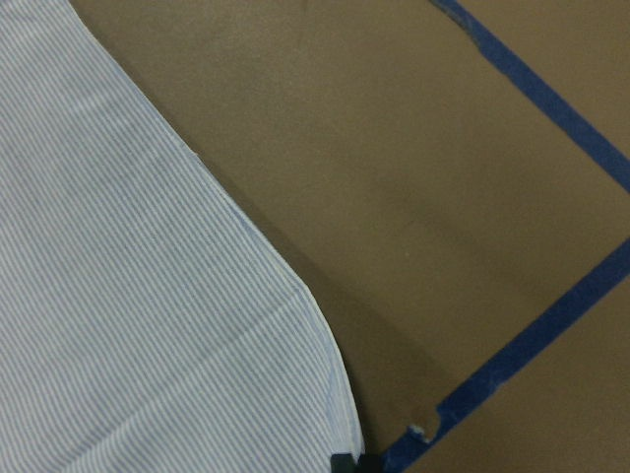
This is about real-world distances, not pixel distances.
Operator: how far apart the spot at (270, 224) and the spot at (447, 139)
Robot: The actual distance between the spot at (270, 224) and the spot at (447, 139) is close to 84 millimeters.
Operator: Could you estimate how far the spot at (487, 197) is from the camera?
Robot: From the viewpoint of this photo, the spot at (487, 197) is 188 millimeters away.
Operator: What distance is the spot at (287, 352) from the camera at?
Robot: The distance between the camera and the spot at (287, 352) comes out to 183 millimeters.
